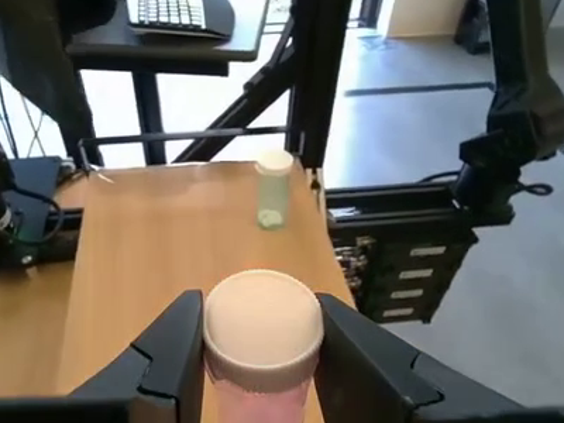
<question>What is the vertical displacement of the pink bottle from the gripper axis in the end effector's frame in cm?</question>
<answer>0.5 up</answer>
